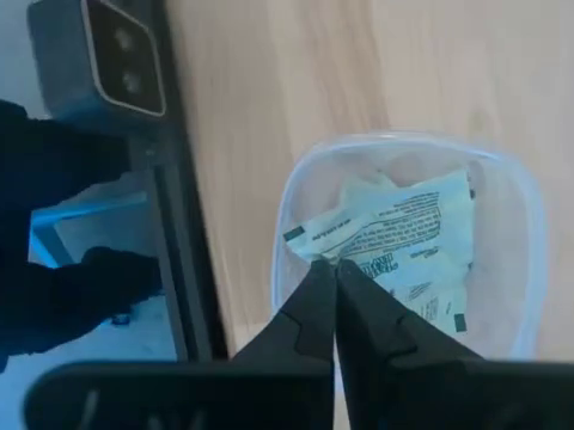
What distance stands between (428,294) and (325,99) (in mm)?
96

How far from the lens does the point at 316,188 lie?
0.572 ft

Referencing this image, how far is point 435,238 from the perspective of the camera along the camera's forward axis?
153mm

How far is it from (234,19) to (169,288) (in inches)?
5.32

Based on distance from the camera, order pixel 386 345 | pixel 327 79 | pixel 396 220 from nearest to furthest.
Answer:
1. pixel 386 345
2. pixel 396 220
3. pixel 327 79

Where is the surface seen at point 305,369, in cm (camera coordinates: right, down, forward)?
(0.2, 1.4, 3.4)

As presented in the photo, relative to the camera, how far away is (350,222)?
0.506ft

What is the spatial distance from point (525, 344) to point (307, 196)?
0.377 feet

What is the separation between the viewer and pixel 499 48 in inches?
6.38

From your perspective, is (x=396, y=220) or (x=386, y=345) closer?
(x=386, y=345)

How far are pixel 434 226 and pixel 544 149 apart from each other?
0.196 ft

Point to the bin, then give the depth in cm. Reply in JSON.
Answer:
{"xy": [501, 263], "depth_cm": 16.7}

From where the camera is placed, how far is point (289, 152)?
0.182 meters

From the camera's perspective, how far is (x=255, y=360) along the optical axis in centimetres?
5.5

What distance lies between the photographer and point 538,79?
0.160 m

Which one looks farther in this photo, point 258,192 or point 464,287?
point 258,192

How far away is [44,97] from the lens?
14.2 centimetres

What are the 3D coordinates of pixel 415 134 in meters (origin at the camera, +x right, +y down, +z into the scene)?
(0.057, -0.036, 0.171)
